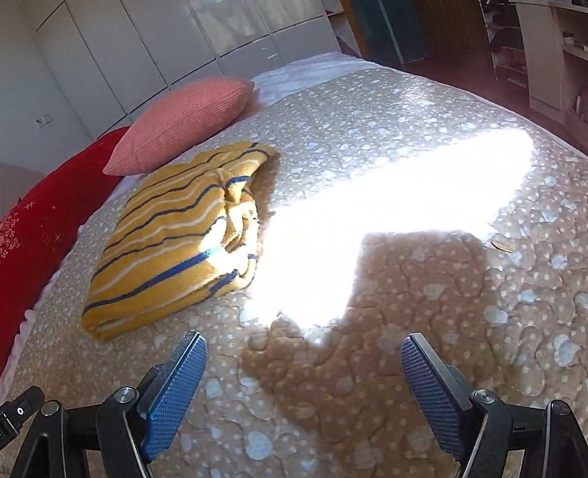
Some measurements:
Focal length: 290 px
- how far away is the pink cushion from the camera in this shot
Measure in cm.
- Its depth is about 59.2 centimeters.
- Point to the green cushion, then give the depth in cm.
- I can't answer that: there isn't a green cushion in the photo.
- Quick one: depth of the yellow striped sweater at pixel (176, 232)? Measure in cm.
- The camera is 22.7 centimeters from the yellow striped sweater at pixel (176, 232).
